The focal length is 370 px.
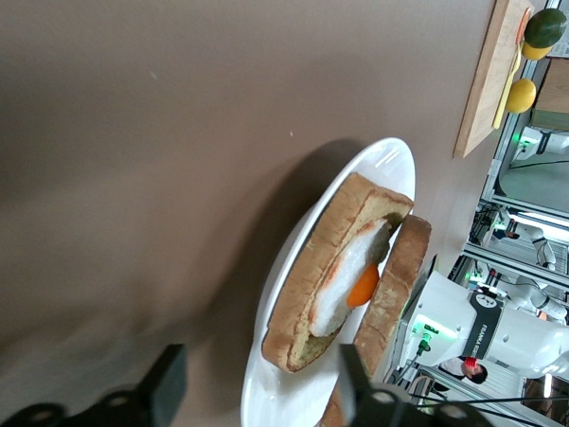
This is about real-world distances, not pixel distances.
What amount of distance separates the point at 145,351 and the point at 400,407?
0.337 ft

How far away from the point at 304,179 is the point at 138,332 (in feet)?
0.40

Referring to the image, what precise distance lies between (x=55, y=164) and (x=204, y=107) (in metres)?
0.06

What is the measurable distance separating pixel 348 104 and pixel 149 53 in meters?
0.15

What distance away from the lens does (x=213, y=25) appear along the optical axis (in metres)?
0.13

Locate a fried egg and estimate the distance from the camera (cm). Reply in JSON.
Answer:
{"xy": [350, 286], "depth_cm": 22.6}

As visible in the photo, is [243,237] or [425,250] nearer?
[243,237]

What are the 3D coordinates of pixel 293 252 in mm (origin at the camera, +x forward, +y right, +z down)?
(172, 4, 18)

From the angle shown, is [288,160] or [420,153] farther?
[420,153]

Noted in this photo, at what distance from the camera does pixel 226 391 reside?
0.22 m

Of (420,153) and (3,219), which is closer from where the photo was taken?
(3,219)

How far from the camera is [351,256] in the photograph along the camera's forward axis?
0.696 ft

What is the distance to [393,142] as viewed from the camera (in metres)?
0.22

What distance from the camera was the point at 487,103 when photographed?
0.62 m

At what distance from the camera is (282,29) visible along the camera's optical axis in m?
0.16

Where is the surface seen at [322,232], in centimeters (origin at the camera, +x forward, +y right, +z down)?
(20.0, 2.1, 1.0)

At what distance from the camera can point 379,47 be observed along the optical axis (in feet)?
0.80

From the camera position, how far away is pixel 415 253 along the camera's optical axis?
0.21 metres
